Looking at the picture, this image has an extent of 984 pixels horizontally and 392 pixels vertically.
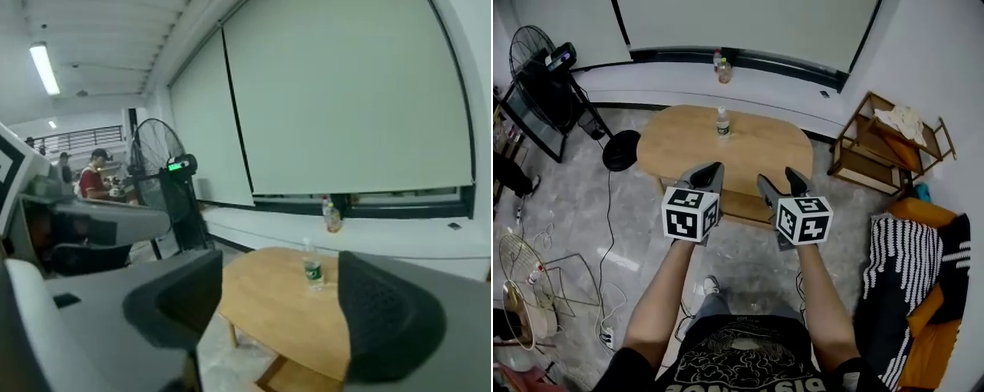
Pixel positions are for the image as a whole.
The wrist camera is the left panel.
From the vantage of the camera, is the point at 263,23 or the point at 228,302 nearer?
the point at 228,302

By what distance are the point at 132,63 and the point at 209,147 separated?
7.044 ft

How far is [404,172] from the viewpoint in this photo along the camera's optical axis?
0.784 metres

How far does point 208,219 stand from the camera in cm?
242.9

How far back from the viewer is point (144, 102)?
3.392 meters

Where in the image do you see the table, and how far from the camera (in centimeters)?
(275, 307), 63.2 centimeters

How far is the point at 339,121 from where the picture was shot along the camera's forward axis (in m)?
0.977

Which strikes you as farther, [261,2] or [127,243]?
[261,2]

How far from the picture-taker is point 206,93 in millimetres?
1964

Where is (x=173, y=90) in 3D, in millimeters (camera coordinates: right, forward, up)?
(-1301, 2671, 1760)

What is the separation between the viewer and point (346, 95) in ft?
2.891

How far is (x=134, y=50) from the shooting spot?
6.498 feet

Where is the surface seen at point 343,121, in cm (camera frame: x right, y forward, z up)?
(62.3, 96.1, 46.8)

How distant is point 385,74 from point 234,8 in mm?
1665

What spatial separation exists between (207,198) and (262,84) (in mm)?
1801

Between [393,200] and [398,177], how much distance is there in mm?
340

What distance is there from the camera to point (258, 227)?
1657mm

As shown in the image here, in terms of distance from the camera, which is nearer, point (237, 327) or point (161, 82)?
point (237, 327)
